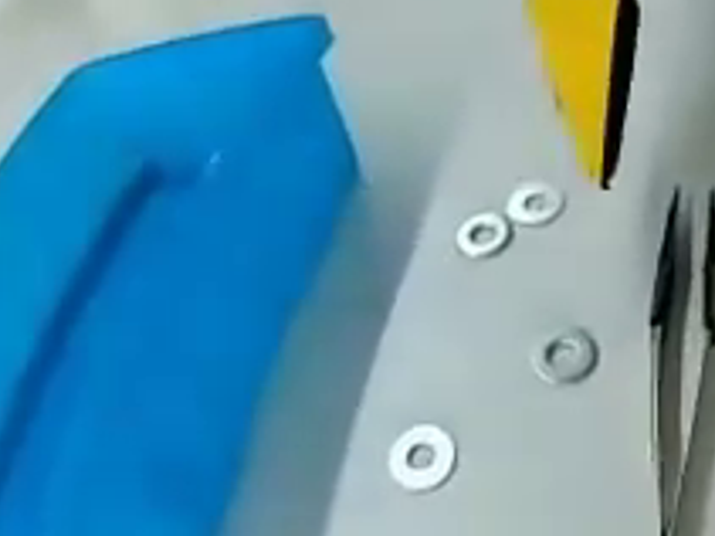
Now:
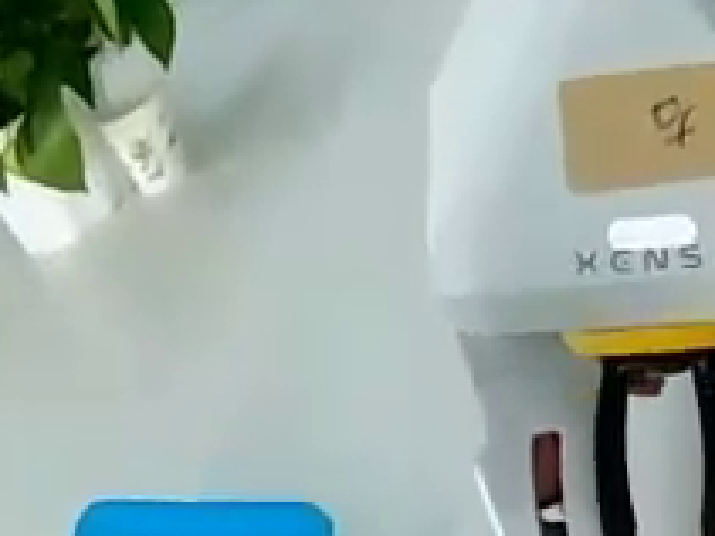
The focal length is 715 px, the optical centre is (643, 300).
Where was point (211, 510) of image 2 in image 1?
[200, 48]
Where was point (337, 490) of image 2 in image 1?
[348, 87]
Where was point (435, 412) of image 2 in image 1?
[473, 24]
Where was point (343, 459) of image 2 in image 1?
[363, 63]
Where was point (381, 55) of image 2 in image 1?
out of view
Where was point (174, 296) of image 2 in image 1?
out of view
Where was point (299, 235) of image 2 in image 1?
out of view
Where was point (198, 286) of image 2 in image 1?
out of view
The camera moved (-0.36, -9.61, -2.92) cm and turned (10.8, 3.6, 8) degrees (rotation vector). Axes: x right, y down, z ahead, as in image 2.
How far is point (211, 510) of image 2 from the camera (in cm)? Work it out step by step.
Match in image 1: (200, 48)
Lens distortion: too large to triangulate
Estimated depth ≈ 20.9 cm
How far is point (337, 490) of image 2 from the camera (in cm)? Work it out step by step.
Match in image 1: (348, 87)
Lens distortion: too large to triangulate
Estimated depth ≈ 27.4 cm
